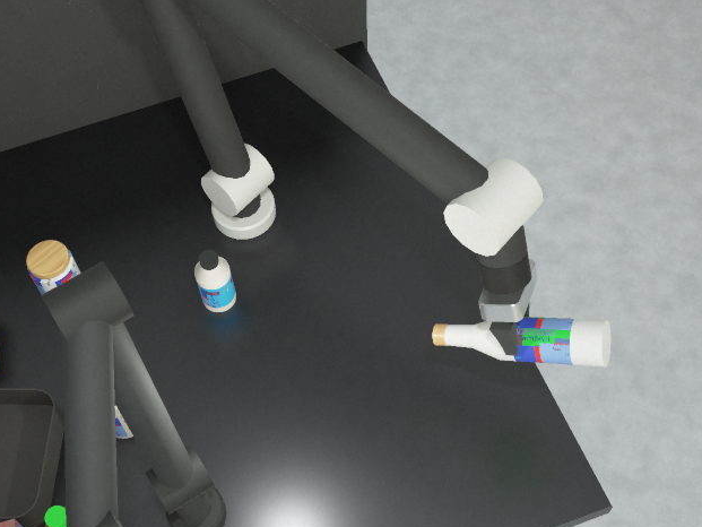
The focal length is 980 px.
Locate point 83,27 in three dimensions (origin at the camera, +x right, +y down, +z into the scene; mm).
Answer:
(-454, -400, 1633)

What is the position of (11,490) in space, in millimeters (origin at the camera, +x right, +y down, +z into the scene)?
(-509, 341, 1446)

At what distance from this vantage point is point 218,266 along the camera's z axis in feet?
4.994

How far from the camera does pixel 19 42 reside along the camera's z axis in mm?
1609

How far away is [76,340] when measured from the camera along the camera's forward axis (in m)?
0.936

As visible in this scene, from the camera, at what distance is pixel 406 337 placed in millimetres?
1569

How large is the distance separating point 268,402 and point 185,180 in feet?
1.521

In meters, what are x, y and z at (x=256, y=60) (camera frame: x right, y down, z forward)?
(-0.180, -0.386, 1.849)

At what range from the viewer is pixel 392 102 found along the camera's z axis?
3.970ft

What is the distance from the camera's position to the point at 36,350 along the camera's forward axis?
5.161 ft

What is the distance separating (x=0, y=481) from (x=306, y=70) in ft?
2.557

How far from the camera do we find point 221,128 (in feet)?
4.906

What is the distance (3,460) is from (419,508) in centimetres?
63.4

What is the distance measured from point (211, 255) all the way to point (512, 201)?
530 millimetres

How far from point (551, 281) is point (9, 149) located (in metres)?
1.513

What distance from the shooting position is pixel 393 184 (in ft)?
5.669

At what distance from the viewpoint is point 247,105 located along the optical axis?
183.5cm
